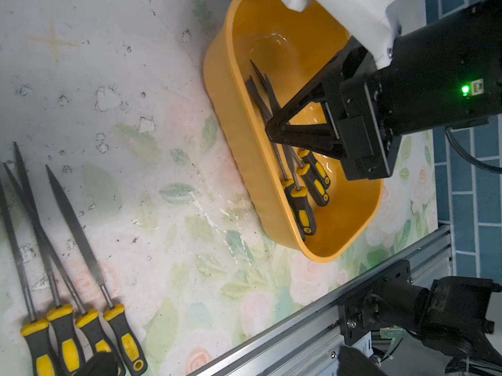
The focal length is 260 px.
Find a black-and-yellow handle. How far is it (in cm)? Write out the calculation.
Position in the image: (134, 357)
Opposite edges: (112, 308), (141, 374)
Size in pixels = sqrt((141 - 112)^2 + (374 - 308)^2) = 72 px
Real size ≈ 6.0 cm
Depth = focal length * real size / size in pixels = 260 * 6.0 / 72 = 21.7 cm
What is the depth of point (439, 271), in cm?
56.2
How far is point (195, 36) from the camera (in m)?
0.254
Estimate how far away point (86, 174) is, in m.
0.207
